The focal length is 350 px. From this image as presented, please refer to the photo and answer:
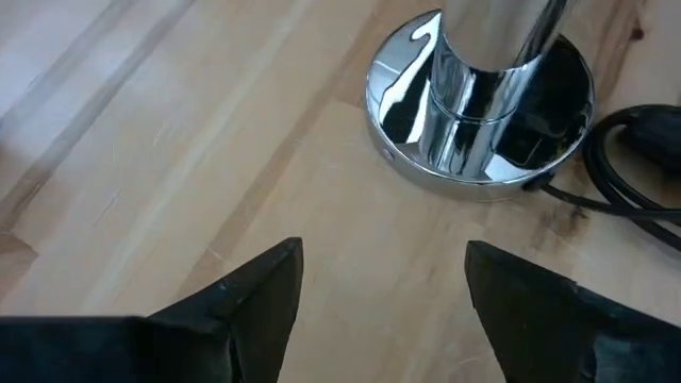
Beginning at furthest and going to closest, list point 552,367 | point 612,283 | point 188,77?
point 188,77 > point 612,283 > point 552,367

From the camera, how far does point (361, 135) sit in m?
0.20

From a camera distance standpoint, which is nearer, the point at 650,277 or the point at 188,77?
the point at 650,277

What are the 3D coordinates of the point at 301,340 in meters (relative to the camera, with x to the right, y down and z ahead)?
(-0.019, 0.067, 0.157)

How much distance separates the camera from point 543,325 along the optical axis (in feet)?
0.22

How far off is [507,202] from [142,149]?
0.21m

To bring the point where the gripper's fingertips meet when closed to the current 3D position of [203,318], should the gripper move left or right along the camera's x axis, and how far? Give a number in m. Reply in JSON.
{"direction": "left", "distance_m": 0.035}

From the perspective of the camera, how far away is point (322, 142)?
0.664 ft

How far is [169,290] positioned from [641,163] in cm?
24.3

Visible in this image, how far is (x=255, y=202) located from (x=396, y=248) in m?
0.08

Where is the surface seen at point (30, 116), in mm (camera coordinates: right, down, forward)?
(-196, -49, 213)

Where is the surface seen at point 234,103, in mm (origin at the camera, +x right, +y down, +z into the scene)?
(-68, -57, 216)

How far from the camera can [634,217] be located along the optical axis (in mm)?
157

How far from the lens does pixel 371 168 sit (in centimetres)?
19.4

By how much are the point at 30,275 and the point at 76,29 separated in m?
0.18

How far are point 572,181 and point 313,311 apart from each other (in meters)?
0.15

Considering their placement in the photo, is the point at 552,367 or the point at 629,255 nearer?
the point at 552,367

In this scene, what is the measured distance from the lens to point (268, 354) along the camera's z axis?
78mm

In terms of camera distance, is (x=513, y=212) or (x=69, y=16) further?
(x=69, y=16)

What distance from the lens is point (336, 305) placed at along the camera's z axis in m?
0.16

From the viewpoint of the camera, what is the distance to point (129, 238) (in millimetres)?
179

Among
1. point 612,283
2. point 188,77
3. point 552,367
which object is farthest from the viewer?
point 188,77

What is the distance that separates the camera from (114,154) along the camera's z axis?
0.20 m

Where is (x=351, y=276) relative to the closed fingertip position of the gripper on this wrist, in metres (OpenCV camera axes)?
(-0.006, 0.021, 0.059)

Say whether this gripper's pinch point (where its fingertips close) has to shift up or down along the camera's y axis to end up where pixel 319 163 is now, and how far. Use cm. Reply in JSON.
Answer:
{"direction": "up", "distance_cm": 3.7}

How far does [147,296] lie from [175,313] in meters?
0.13

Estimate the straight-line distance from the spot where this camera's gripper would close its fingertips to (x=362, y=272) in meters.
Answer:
0.06
